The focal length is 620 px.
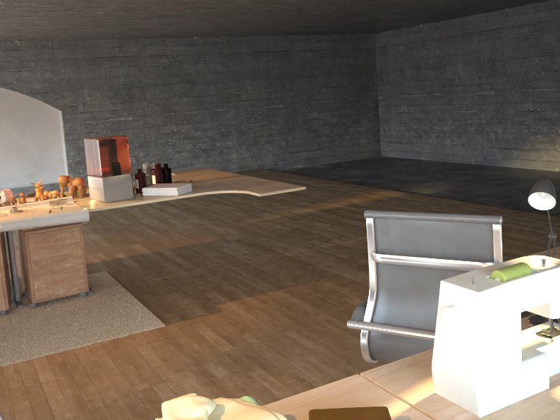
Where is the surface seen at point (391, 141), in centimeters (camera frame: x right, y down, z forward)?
(233, -144, 1300)

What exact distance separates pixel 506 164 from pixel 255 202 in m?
4.72

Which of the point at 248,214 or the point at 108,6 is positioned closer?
the point at 108,6

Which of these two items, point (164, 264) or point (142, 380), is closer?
point (142, 380)

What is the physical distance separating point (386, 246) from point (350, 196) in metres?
6.20

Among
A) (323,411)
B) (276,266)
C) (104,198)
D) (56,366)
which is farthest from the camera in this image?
(276,266)

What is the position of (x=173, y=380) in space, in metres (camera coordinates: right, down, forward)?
(-0.55, 0.87, 3.27)

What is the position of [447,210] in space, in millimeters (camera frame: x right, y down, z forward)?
(1854, 5, 6920)

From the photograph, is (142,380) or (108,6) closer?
(142,380)

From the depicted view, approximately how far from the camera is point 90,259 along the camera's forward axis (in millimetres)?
5885

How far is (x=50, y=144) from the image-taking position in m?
10.4

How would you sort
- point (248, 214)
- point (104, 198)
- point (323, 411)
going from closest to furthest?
point (323, 411), point (104, 198), point (248, 214)

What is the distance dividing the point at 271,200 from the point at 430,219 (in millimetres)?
6406

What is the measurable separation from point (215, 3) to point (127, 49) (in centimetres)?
378

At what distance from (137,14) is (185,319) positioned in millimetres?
4808

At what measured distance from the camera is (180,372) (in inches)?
132

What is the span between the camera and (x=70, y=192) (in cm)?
472

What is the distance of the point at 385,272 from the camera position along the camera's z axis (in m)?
2.11

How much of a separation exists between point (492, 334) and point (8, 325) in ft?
12.2

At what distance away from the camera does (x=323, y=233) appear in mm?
6266

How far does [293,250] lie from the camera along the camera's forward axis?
569cm

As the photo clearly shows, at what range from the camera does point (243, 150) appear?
11770 millimetres

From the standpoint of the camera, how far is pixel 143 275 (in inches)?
205
